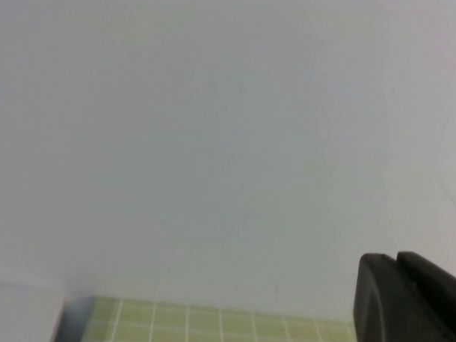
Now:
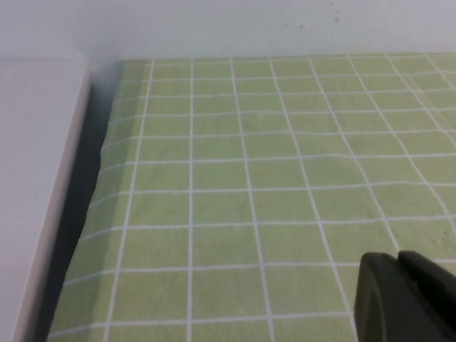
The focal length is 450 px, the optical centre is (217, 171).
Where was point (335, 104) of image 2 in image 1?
out of view
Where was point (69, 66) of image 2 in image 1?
[49, 296]
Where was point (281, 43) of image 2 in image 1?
[231, 298]
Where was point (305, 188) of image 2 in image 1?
out of view
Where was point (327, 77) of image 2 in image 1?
[265, 339]
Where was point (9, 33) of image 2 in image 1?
[5, 264]
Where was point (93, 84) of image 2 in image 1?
[64, 311]
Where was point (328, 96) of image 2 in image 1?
out of view
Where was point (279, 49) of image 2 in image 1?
[229, 302]
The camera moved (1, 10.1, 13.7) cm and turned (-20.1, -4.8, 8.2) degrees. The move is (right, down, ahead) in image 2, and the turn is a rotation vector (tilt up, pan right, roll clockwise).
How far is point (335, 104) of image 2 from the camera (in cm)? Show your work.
In image 1: out of view, so can't triangulate
Estimated depth ≈ 49.6 cm
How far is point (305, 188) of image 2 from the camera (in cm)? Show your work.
In image 1: out of view, so can't triangulate
Estimated depth ≈ 38.1 cm
